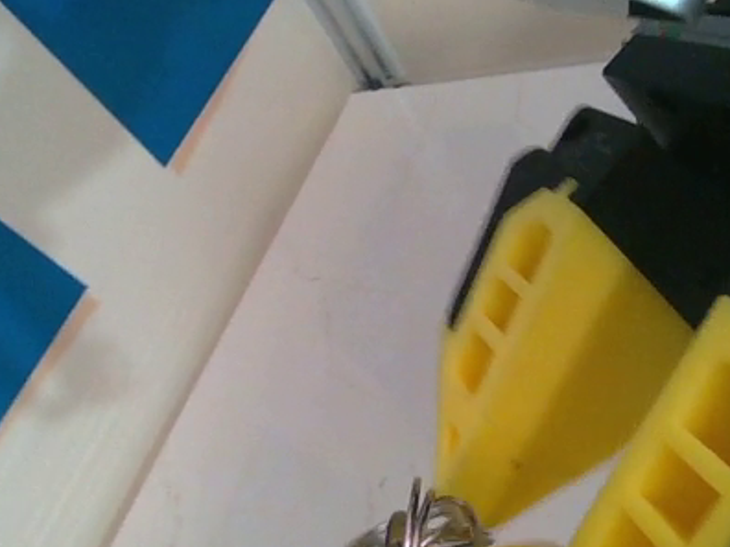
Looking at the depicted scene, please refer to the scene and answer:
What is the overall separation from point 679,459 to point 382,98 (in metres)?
0.716

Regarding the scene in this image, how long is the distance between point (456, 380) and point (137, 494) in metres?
0.545

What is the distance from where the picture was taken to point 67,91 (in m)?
0.563

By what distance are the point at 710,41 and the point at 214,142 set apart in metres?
0.599

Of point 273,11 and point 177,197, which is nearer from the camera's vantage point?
point 177,197

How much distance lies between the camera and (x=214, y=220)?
0.677 meters

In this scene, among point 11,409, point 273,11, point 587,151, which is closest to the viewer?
point 587,151

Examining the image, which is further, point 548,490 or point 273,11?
point 273,11

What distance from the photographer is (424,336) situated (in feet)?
1.802

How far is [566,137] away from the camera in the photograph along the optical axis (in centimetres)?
13.5

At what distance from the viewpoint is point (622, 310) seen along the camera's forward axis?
0.125m

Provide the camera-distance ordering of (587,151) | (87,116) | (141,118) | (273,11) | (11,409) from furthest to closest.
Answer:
(273,11) > (141,118) > (87,116) > (11,409) > (587,151)

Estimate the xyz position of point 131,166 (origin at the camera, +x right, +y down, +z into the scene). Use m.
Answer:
(-0.192, -0.087, 0.609)

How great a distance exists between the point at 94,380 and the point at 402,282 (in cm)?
26.0

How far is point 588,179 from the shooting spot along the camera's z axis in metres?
0.122

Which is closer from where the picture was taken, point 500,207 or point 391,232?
point 500,207

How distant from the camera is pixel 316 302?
631 millimetres

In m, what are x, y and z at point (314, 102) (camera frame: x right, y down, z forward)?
(-0.053, -0.180, 0.782)

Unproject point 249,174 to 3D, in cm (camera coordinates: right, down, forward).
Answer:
(-11.0, -9.5, 70.9)

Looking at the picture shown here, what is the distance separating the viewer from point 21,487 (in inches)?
21.12

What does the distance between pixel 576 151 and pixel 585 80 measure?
21.53 inches

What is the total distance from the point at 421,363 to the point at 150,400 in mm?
247

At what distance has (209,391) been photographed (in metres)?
0.629
